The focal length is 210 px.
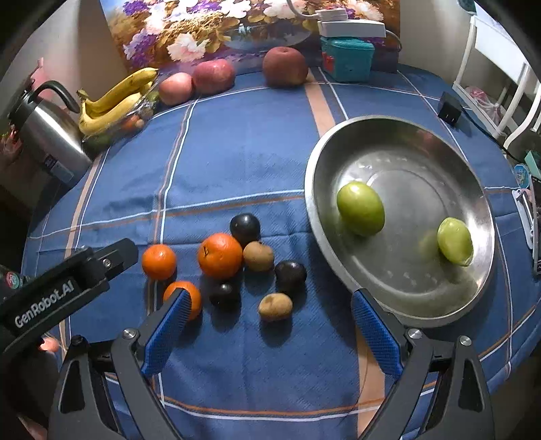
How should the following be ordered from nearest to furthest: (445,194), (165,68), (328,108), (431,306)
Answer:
(431,306) → (445,194) → (328,108) → (165,68)

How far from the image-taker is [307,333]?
0.516 feet

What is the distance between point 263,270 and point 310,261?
4.2 cm

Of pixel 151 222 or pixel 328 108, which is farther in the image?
pixel 328 108

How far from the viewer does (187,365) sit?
15.6 centimetres

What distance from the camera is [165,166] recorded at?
25.2 centimetres

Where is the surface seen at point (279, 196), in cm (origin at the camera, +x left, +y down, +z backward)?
(-1.0, -3.6, -20.6)

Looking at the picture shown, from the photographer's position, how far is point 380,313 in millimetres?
81

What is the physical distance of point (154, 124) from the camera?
0.30 metres

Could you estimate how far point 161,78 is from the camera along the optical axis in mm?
298

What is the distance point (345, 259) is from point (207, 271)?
0.383 feet

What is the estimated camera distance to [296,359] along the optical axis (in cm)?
15.0

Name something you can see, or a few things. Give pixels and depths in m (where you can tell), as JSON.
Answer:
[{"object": "steel kettle", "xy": [47, 135]}, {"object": "black adapter", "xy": [449, 109]}, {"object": "teal box", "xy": [346, 58]}, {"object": "steel bowl", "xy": [422, 315], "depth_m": 0.125}]

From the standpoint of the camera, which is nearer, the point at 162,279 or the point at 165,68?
the point at 162,279

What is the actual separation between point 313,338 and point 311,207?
0.11 metres

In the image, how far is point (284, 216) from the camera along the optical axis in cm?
19.8

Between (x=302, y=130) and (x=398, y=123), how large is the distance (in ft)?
0.41

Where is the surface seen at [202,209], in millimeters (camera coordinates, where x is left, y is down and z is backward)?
(72, -25, -215)
